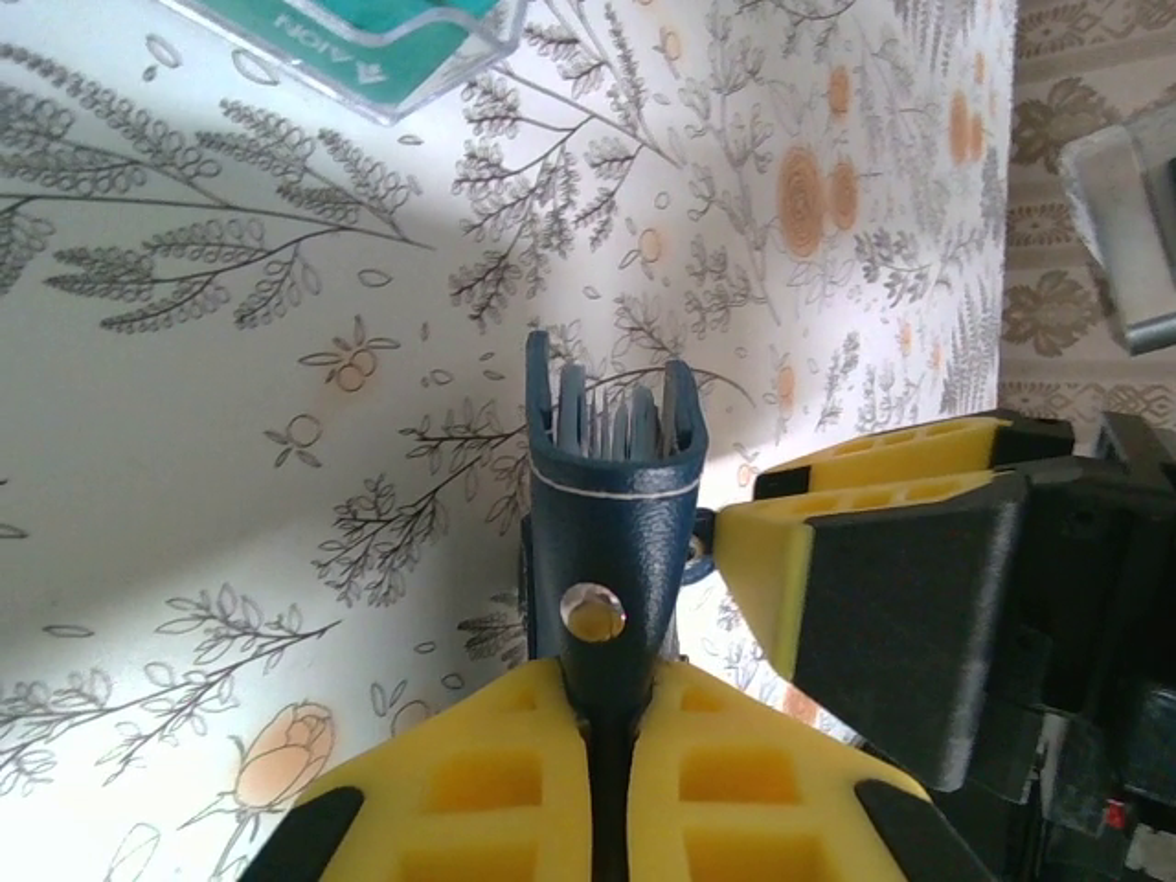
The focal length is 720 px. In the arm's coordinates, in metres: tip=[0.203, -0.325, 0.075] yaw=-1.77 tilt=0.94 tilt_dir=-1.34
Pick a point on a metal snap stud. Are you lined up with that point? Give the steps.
Metal snap stud: pixel (592, 612)
Spot straight below the gripper: (348, 609)
Error right in the picture ~ -0.014 m (as if seen from straight overhead; perspective puts the point's pixel right of the landing spot)
Error up in the picture ~ 0.019 m
Picture right, in the arm's axes = (cos(yaw), sin(yaw)) = (cos(-1.77), sin(-1.77)) = (-0.198, -0.980)
Picture up, in the arm's axes = (-sin(yaw), cos(yaw)) = (0.980, -0.198)
Move = error right * picture right + error up * picture up = -0.014 * (-0.198, -0.980) + 0.019 * (0.980, -0.198) = (0.021, 0.010) m
Goal = tip + move = (0.203, -0.325) + (0.021, 0.010) = (0.224, -0.315) m
Length of the move = sqrt(0.021**2 + 0.010**2) = 0.023 m
Lined up (within 0.02 m)? 0.023 >= 0.02, so no
